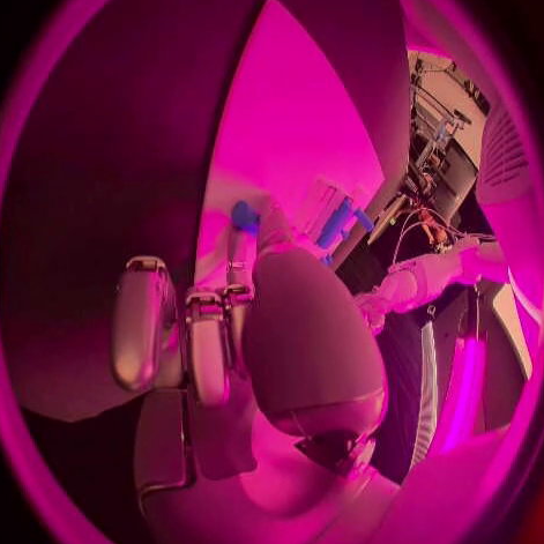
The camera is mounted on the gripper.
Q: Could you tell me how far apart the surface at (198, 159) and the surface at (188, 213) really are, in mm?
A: 29 mm
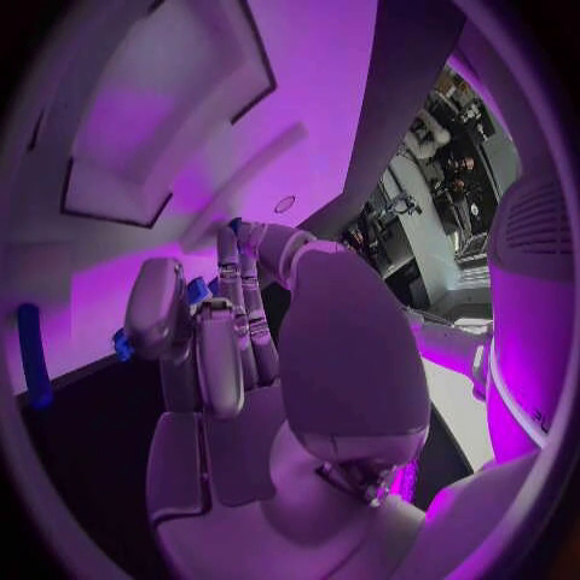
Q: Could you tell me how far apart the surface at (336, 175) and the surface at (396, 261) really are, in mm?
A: 1536 mm
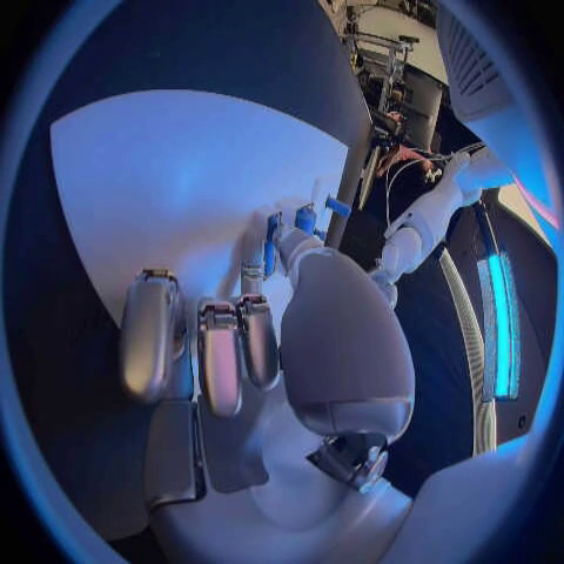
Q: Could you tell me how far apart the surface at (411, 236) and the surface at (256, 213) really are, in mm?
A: 388 mm
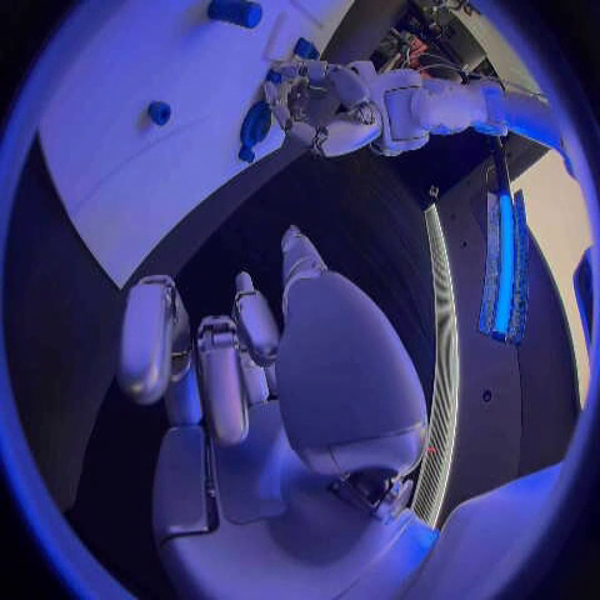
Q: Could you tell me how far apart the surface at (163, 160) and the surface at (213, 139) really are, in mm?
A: 73 mm
